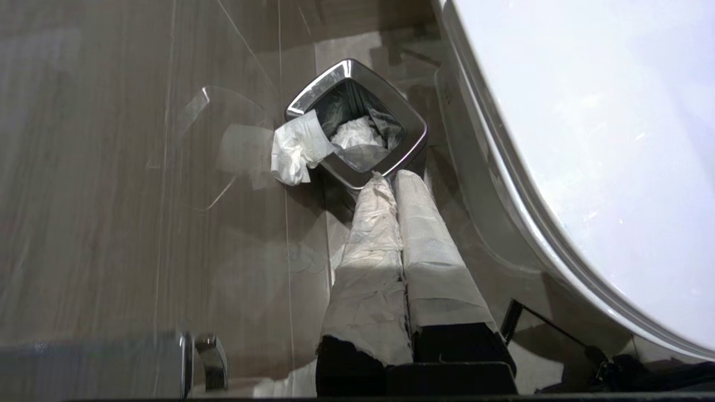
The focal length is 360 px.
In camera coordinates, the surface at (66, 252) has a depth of 7.4 in.
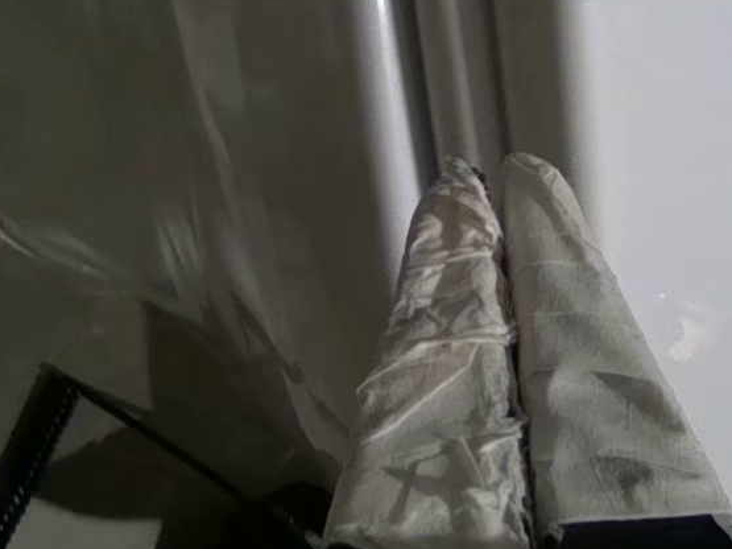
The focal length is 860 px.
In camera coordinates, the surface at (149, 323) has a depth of 23.9 in.
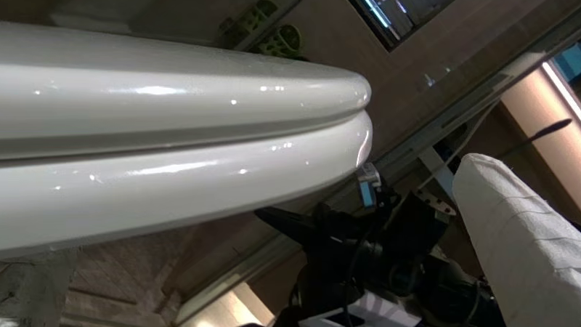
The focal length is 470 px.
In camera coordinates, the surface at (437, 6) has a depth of 60.6 in.
